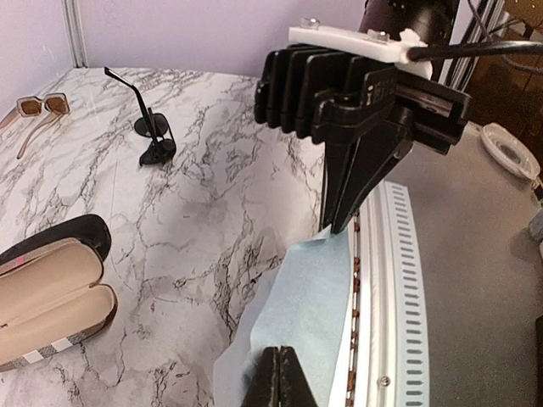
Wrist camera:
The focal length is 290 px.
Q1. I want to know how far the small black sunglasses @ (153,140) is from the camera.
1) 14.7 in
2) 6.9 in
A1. 1

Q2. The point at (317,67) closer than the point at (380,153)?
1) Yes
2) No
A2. 1

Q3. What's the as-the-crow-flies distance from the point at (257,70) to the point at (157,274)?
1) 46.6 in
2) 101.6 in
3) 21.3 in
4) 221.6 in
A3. 3

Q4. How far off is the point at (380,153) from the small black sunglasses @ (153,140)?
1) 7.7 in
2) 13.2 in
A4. 2

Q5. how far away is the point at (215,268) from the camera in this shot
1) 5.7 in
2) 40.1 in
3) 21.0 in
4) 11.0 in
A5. 4

